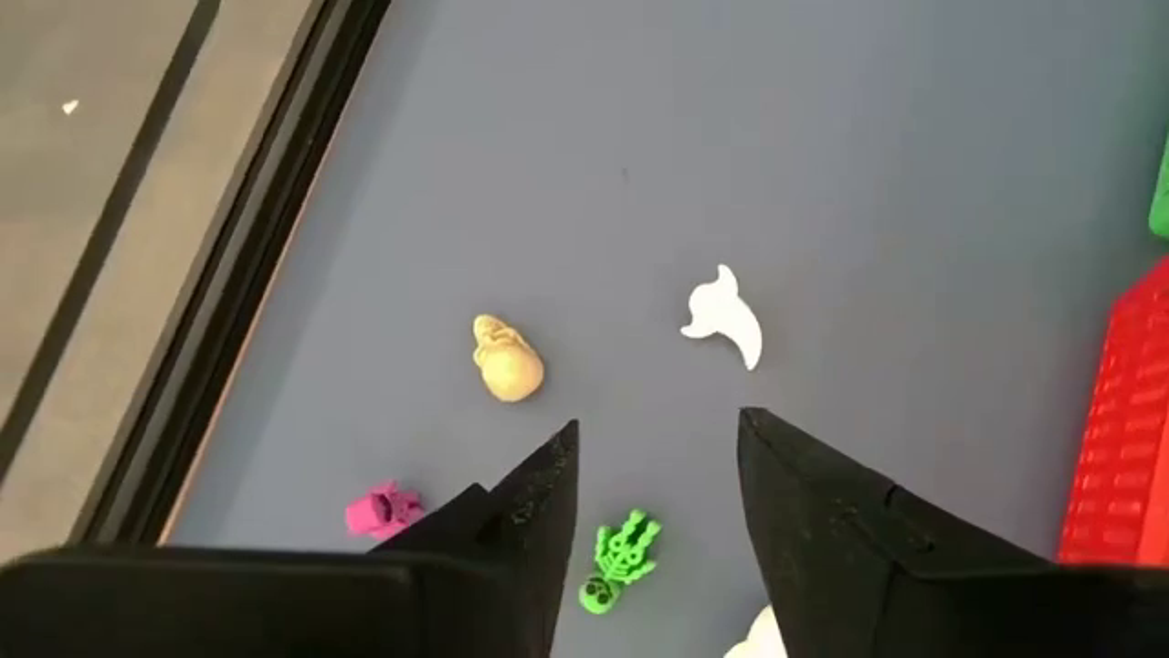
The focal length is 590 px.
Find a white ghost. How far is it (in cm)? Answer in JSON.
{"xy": [720, 313], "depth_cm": 19.8}
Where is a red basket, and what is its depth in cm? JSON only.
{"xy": [1118, 509], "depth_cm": 14.1}
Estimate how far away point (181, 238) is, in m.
1.066
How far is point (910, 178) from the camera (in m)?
0.202
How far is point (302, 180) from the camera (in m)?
0.246
